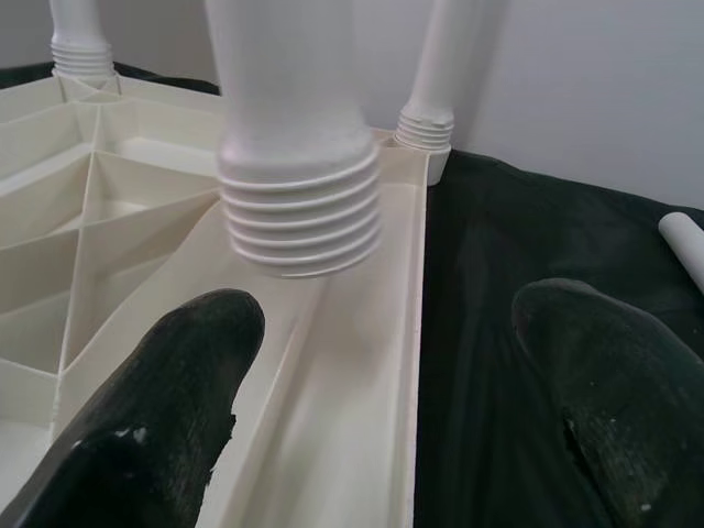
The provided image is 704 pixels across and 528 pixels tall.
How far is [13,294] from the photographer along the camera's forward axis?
0.21 metres

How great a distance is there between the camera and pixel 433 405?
0.701 feet

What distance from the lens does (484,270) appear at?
0.33 meters

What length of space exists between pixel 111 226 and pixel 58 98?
0.25m

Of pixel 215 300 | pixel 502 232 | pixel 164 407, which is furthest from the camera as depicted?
pixel 502 232

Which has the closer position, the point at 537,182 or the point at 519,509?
the point at 519,509

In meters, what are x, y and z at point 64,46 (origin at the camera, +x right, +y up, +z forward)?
(-0.267, 0.197, 0.408)

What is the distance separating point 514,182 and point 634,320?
439mm

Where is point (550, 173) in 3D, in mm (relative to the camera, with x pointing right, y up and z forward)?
(221, 97, 496)

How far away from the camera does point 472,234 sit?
37.0 cm

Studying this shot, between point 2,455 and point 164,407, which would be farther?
point 2,455

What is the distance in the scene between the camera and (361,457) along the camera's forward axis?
0.17m

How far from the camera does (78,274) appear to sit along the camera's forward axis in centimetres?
22.5

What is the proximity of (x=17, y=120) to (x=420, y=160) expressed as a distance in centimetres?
33.2

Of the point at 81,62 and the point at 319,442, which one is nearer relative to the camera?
the point at 319,442

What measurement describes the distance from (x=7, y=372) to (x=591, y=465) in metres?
0.19

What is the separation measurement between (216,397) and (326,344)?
0.15 metres

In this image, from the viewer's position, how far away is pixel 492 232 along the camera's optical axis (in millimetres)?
380

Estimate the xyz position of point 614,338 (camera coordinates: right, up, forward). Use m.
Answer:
(0.042, -0.013, 0.071)

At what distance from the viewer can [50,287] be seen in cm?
22.6

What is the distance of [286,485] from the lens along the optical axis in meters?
0.16

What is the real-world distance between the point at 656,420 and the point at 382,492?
12.6 centimetres

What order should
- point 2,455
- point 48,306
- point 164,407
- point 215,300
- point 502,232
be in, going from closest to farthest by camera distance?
1. point 164,407
2. point 215,300
3. point 2,455
4. point 48,306
5. point 502,232
